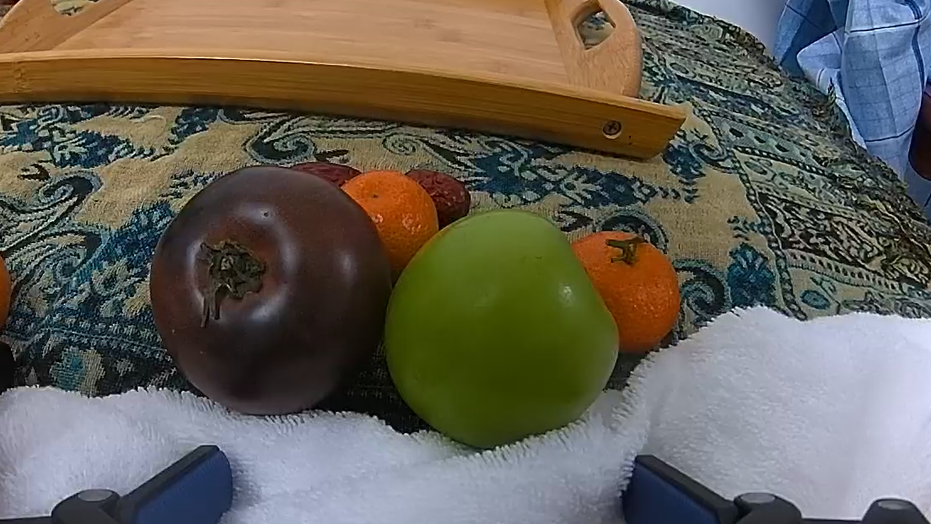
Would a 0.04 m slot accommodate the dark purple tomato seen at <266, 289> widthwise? no
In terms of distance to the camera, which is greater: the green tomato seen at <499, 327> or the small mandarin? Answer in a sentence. The more distant is the small mandarin.
